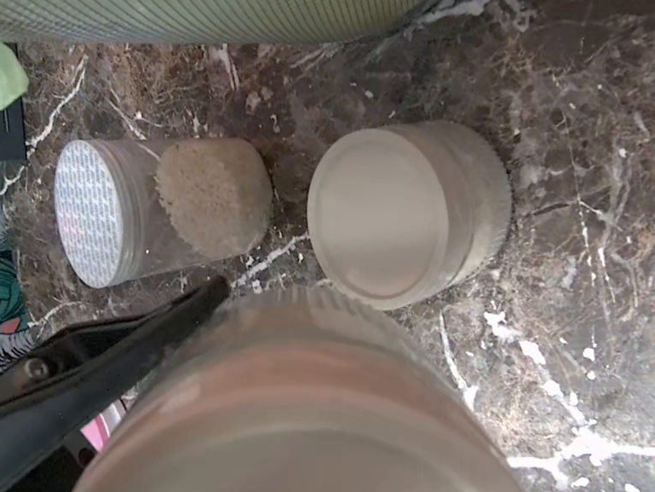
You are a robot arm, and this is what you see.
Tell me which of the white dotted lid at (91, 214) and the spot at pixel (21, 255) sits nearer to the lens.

white dotted lid at (91, 214)

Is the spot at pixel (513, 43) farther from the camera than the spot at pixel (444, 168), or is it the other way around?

spot at pixel (513, 43)

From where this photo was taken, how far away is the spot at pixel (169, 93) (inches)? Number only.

18.4

